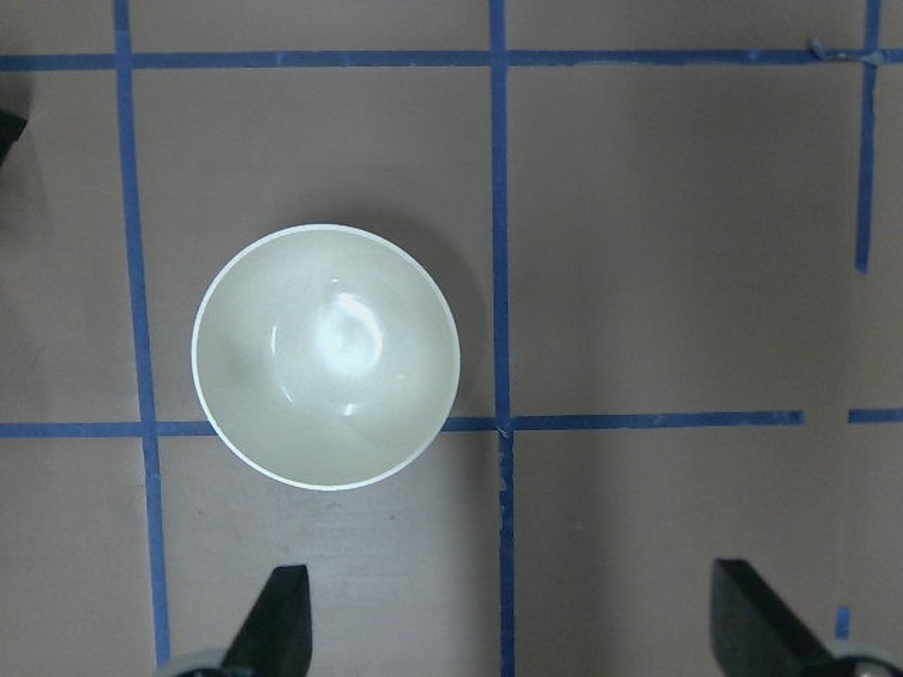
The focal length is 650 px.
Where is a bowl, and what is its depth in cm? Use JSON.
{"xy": [328, 351], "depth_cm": 43.9}
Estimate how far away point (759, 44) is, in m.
0.425
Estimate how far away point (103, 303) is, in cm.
43.4
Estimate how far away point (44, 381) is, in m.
0.437
